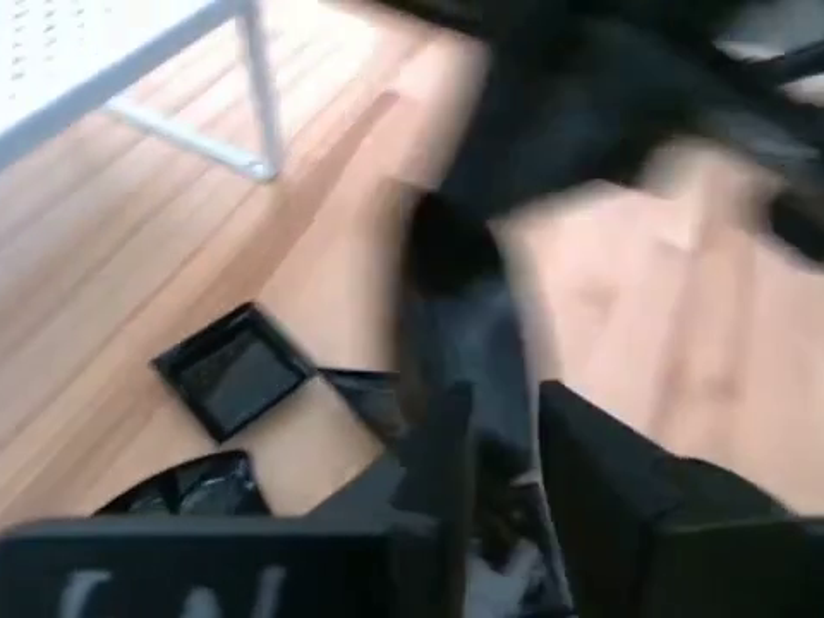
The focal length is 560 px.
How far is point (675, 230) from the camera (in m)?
0.428
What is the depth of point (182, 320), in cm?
32.2
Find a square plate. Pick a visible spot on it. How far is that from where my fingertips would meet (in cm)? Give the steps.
Where the fingertips would meet: at (510, 411), depth ≈ 11.0 cm
Square plate: at (236, 368), depth ≈ 30.0 cm
Ahead = object depth - fingertip depth = 30.0 - 11.0 = 19.0 cm
Right of the fingertips ≈ -13.1 cm
Down from the fingertips ≈ 1.0 cm
Total distance = √(ahead² + right² + down²) = √(19.0² + (-13.1)² + 1.0²) = 23.1 cm
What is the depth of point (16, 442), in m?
0.270
